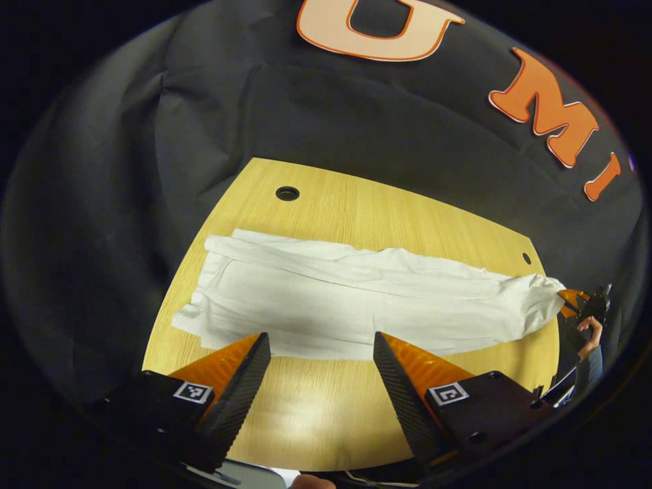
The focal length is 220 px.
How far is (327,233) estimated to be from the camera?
468 mm

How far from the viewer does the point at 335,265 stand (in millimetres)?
407

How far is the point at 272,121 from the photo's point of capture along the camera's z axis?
0.460 meters

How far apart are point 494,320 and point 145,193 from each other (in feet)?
3.206

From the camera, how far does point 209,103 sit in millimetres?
341

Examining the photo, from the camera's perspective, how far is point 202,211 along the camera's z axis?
541mm

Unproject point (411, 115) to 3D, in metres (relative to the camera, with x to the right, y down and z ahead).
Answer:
(0.191, -0.326, 0.374)

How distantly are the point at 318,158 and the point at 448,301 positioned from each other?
52.9 cm

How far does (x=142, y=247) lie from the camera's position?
0.502m

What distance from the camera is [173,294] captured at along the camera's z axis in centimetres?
30.3

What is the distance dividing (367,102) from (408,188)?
13.12 inches

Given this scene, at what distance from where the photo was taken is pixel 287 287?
0.363 meters

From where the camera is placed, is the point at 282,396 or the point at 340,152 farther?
the point at 340,152

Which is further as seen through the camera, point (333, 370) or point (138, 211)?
point (138, 211)

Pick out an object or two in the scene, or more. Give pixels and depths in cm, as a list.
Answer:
- white trousers (363, 306): 36.6 cm
- wooden table (308, 407): 23.1 cm

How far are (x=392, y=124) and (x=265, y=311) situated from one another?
1.682 feet

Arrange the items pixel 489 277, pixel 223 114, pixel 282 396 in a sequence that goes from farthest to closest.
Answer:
pixel 489 277, pixel 223 114, pixel 282 396

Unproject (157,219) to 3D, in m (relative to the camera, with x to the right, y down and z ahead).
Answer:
(-0.506, -0.089, 0.510)
